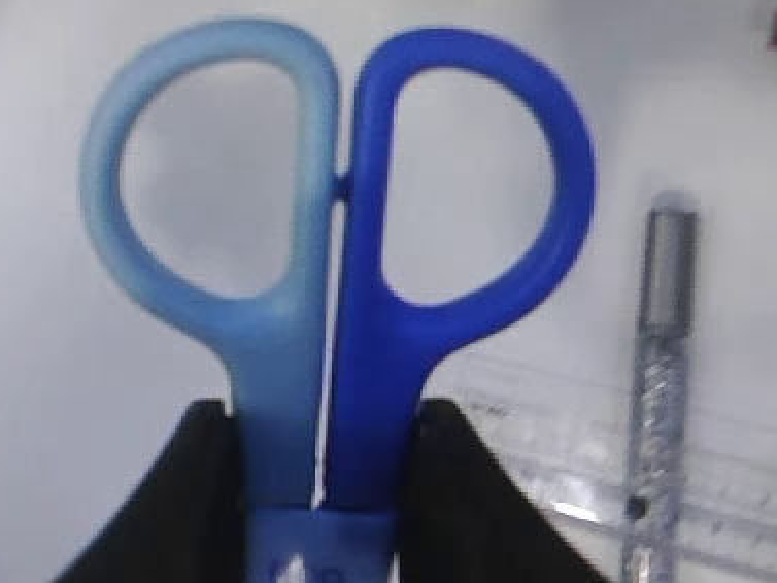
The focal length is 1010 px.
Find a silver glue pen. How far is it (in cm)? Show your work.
Pixel: (658, 415)
Endpoints: (631, 409), (684, 413)
Span in the image = sqrt((684 - 631)**2 + (413 - 409)**2) = 53 px
Physical span ~ 1.5 cm
Distance = focal length * physical span / span in the image = 1010 * 1.5 / 53 = 28.6 cm
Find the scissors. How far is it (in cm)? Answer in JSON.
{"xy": [318, 538], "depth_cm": 11.2}
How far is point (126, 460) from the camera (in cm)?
34.3
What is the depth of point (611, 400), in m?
0.283
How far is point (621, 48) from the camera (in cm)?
28.0
